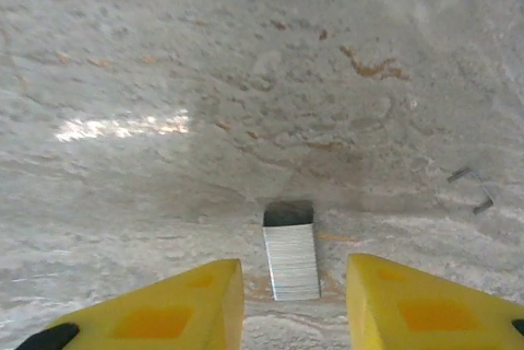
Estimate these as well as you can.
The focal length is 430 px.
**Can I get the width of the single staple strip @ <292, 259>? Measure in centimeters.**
~1.3 centimetres

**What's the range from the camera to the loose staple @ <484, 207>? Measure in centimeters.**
~10.7 centimetres

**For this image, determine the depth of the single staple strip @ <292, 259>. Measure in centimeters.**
~11.2 centimetres

